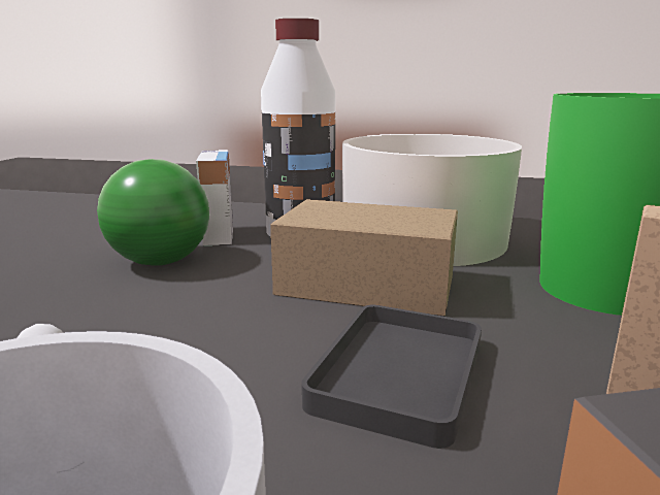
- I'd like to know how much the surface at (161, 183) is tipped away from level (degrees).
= 47
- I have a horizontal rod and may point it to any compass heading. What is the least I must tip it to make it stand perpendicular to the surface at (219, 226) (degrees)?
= 0
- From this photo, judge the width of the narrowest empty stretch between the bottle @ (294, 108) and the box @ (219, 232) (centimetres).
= 2.6
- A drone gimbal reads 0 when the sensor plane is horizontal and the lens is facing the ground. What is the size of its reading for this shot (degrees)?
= 71
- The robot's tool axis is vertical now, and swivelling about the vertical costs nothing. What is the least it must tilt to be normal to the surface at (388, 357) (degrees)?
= 0
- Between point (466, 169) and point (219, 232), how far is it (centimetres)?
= 17.4
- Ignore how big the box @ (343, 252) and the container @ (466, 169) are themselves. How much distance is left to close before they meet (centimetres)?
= 1.2
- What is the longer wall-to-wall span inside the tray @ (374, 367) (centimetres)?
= 7.4
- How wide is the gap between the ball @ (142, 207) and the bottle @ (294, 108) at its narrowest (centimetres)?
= 5.3
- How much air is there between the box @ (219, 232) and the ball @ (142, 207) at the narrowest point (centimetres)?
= 0.5
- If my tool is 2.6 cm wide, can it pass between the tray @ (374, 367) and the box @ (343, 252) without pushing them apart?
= No
